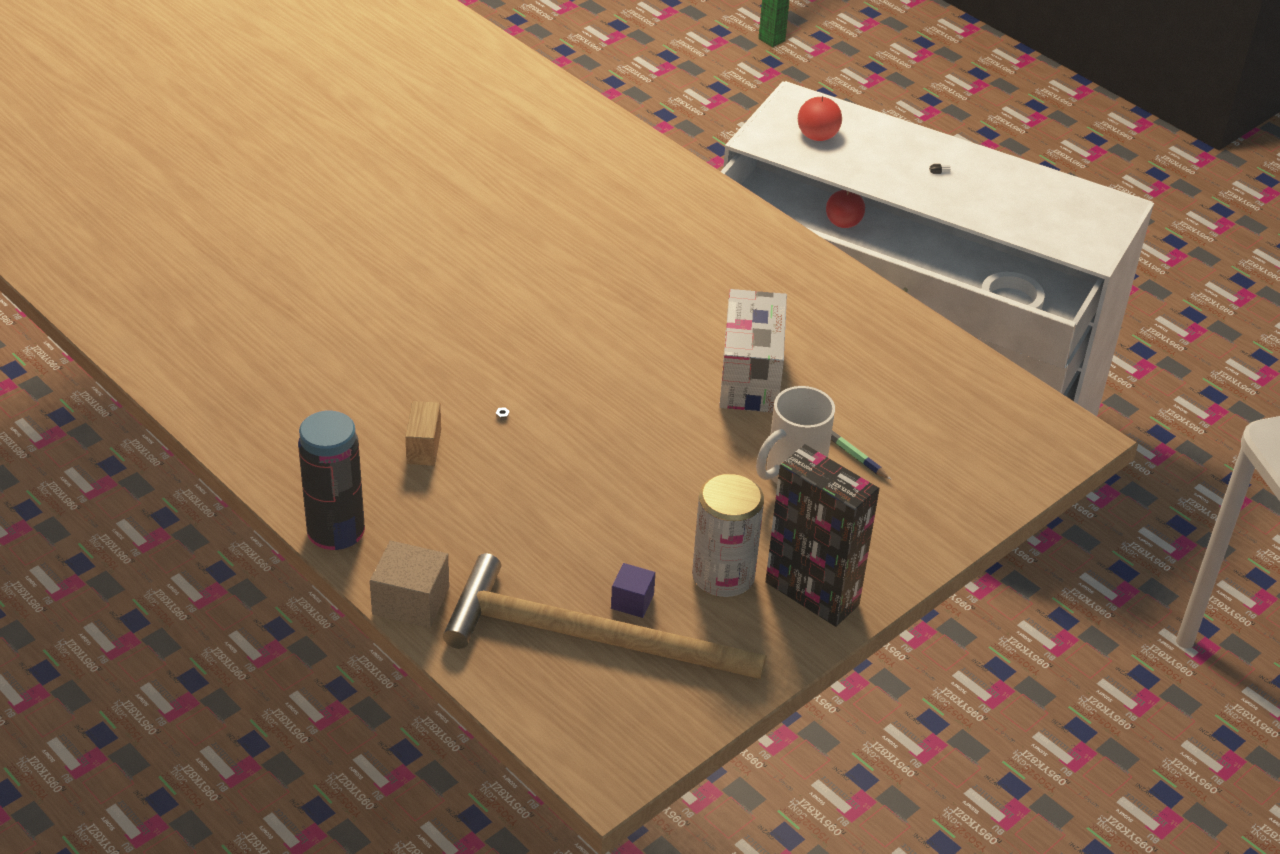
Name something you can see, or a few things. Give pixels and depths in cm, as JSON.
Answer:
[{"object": "cube", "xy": [633, 590], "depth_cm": 205.7}, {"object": "block", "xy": [423, 433], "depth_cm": 220.3}]

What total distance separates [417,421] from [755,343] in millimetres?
388

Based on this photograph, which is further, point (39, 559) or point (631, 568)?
point (39, 559)

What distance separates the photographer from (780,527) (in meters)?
2.054

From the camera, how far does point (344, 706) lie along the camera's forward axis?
3.079 metres

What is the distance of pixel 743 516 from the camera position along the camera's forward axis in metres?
2.022

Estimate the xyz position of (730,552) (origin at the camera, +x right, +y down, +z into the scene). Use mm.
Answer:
(92, 127, 2051)

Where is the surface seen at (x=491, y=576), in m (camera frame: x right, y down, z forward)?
(-0.153, 0.154, 2.082)

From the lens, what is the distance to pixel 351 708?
3.077m

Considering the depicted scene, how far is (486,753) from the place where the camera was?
119.10 inches

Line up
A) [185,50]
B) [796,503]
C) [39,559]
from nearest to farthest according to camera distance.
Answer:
1. [796,503]
2. [185,50]
3. [39,559]

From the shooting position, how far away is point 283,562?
329.0cm

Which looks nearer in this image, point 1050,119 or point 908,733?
point 908,733

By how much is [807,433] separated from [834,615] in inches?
8.25

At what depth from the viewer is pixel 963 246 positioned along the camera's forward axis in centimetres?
333.3

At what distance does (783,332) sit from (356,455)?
0.527 meters

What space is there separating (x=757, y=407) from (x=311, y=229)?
2.055 feet

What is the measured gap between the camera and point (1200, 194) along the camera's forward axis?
13.584 feet
